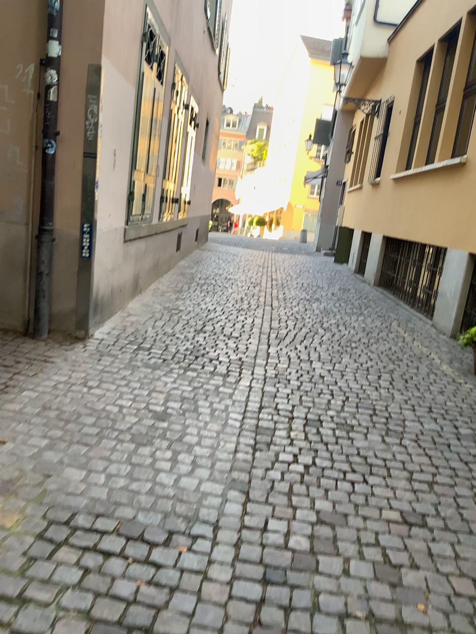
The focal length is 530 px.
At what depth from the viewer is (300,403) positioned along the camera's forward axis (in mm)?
3508

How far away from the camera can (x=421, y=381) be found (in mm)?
4285

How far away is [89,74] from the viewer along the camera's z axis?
12.9ft

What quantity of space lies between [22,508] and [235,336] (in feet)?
10.0

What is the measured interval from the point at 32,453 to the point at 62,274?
2.07m

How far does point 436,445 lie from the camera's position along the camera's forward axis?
3.07 m

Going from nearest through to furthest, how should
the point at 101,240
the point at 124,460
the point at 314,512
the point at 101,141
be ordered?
the point at 314,512, the point at 124,460, the point at 101,141, the point at 101,240

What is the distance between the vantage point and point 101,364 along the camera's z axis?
3.73 meters

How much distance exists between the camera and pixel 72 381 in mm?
3336

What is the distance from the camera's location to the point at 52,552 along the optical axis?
5.99 feet

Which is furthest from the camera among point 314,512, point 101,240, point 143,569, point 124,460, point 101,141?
point 101,240

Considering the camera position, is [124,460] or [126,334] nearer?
[124,460]

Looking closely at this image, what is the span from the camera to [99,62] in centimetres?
393

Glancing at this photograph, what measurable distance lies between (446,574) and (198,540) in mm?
929

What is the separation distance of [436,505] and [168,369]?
2.08m

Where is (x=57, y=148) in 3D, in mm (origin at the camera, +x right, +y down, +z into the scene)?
(-1350, -1211, 3963)

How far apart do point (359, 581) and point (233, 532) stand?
51 centimetres

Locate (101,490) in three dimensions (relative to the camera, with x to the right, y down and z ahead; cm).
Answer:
(-57, 76, 223)

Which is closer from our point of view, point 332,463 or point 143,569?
point 143,569

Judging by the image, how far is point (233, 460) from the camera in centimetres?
265

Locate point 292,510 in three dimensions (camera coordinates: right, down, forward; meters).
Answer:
(0.24, 0.86, 2.28)

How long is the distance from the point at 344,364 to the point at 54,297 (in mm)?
2448
